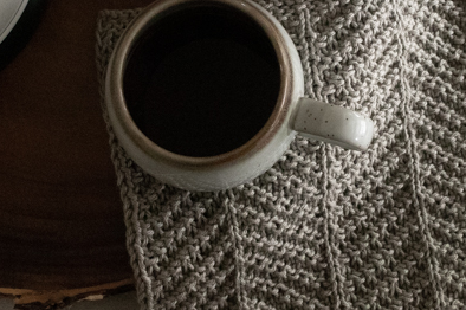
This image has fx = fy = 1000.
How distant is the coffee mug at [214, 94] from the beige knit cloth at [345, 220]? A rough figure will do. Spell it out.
Four inches

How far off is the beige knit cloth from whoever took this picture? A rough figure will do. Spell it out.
Twenty inches

